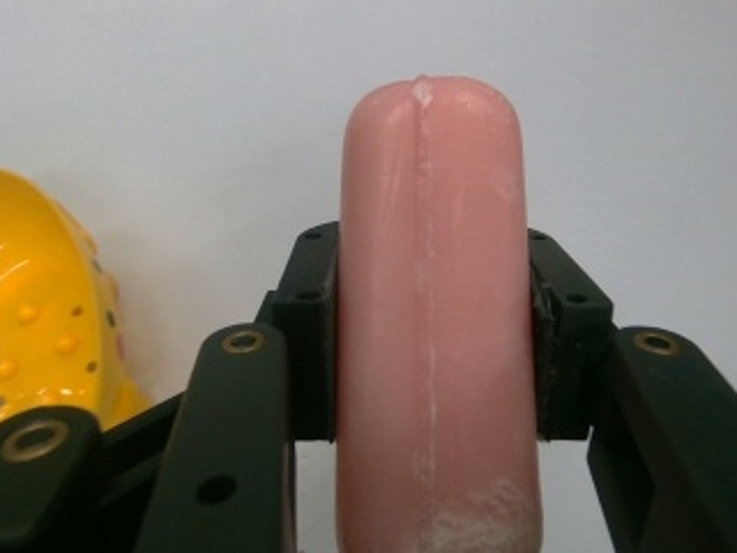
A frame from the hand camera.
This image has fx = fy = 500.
Operator: Compute the norm of the vector from the pink sausage-shaped toy at pixel 434,312 to point 682,233. A rough figure will do. Tell me briefly.
Robot: The distance is about 225 mm.
Operator: How much farther off is point 328,466 than point 473,328? A rough figure will do. Tell me briefly.
Robot: The gap is 120 mm.
Operator: Estimate how far point 31,289 lies from point 65,40 in the physical scene. A rough figure will do. Tell me briefly.
Robot: It comes to 165 mm.
Operator: What's the camera-distance offset of point 682,233 beyond the pink sausage-shaped toy at pixel 434,312? A rough figure will do. Tell me briefly.
Robot: Point 682,233 is 167 mm farther back.
